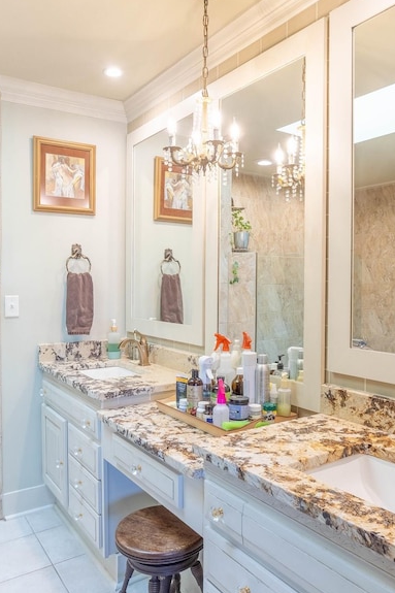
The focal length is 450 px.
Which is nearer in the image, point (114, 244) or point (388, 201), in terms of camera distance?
point (388, 201)

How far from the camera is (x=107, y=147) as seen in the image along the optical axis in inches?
123

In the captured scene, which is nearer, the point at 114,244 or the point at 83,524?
the point at 83,524

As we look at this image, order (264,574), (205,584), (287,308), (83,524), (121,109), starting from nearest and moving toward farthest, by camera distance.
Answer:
1. (264,574)
2. (205,584)
3. (287,308)
4. (83,524)
5. (121,109)

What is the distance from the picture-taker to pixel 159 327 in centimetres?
281

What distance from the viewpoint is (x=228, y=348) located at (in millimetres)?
2019

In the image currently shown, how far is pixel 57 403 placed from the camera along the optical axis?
2.65 meters

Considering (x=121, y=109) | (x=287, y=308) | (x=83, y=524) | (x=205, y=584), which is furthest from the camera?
(x=121, y=109)

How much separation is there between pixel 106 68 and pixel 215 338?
64.7 inches

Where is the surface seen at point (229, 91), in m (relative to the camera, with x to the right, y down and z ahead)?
(0.16, -0.99, 2.17)

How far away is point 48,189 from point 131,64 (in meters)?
0.92

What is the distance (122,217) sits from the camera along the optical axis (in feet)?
10.4

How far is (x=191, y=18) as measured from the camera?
2049 mm

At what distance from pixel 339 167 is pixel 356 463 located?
101cm

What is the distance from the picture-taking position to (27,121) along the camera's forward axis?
284cm

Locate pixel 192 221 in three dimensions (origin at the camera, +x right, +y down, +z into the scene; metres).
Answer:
(-0.03, -0.41, 2.48)

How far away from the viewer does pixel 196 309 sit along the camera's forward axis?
2.45 meters

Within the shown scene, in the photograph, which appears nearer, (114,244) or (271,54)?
(271,54)

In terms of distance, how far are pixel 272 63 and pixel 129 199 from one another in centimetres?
148

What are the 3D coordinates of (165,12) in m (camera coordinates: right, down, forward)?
(-0.14, -1.25, 2.01)

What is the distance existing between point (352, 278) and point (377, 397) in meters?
0.42

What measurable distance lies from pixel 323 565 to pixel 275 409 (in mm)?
838

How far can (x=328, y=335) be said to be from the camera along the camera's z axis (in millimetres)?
1691
